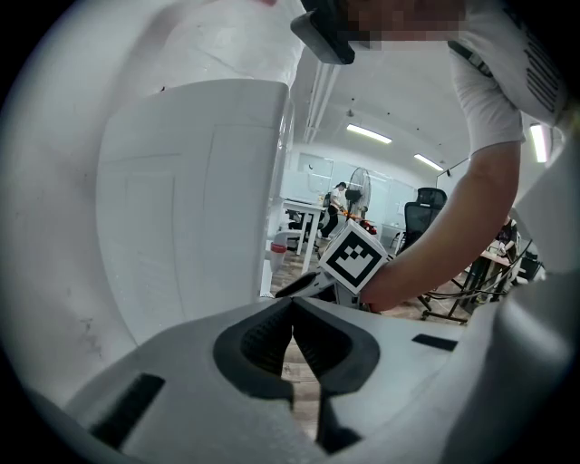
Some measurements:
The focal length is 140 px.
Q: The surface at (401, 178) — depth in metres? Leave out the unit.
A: 3.44
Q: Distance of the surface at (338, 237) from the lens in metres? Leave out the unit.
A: 0.17
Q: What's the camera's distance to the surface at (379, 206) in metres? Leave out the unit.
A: 3.63
